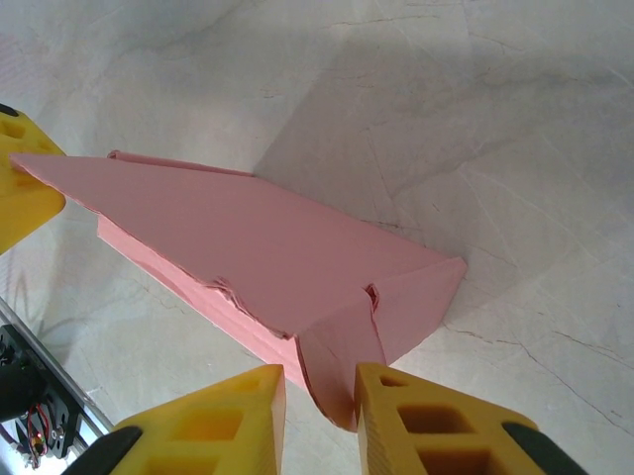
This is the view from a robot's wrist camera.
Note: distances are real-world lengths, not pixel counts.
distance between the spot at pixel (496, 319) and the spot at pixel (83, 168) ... 7.8 in
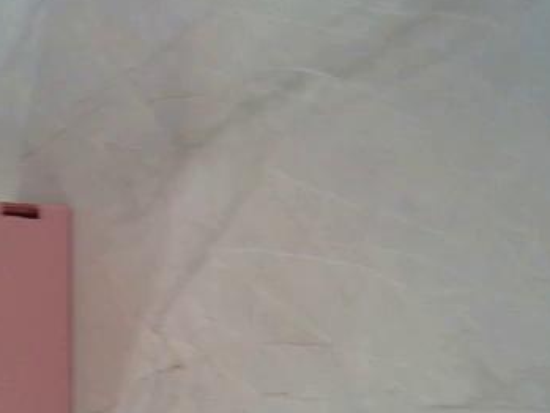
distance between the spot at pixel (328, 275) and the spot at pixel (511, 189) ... 2.3 in
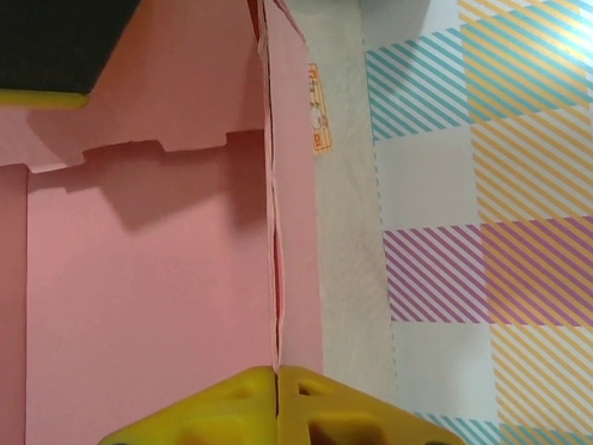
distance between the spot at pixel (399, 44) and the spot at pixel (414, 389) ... 12.6 in
